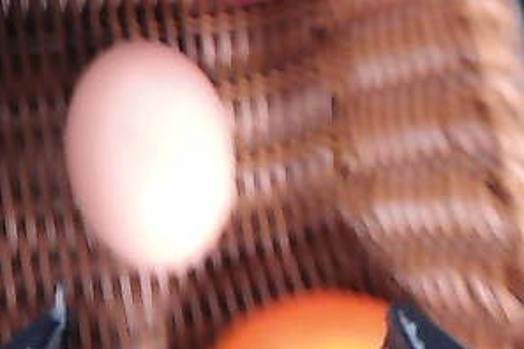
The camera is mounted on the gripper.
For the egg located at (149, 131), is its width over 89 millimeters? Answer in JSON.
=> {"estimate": false}
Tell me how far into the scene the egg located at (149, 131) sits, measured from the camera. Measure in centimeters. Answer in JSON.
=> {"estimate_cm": 19.7}
